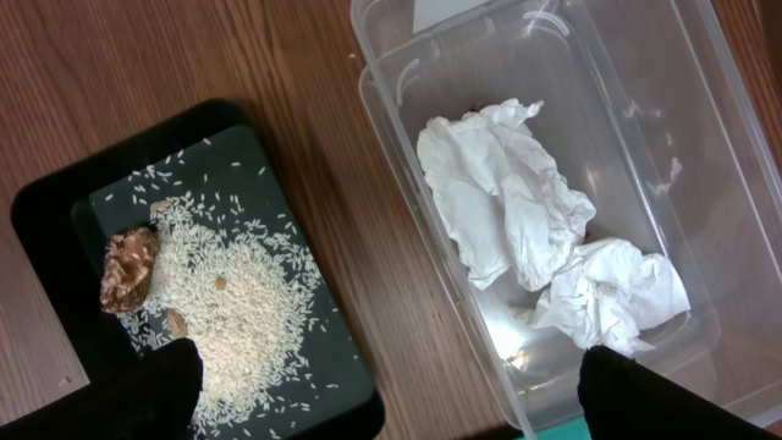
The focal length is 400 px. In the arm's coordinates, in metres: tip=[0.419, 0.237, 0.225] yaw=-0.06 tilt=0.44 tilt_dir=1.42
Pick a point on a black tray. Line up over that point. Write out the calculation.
Black tray: at (66, 219)
Where the gripper would land: (378, 256)
Offset right in the picture ≈ -0.248 m
Offset up in the picture ≈ 0.027 m
Picture right, in the arm's axes = (cos(yaw), sin(yaw)) = (cos(-0.06), sin(-0.06)) = (0.998, -0.060)
Picture up, in the arm's axes = (-sin(yaw), cos(yaw)) = (0.060, 0.998)
Move = offset right * picture right + offset up * picture up = -0.248 * (0.998, -0.060) + 0.027 * (0.060, 0.998) = (-0.246, 0.042) m
New position = tip + move = (0.419, 0.237) + (-0.246, 0.042) = (0.173, 0.279) m
Length of the move = sqrt((-0.246)^2 + 0.042^2) = 0.250 m
Lined up before moving (within 0.02 m)? 0.250 >= 0.02, so no
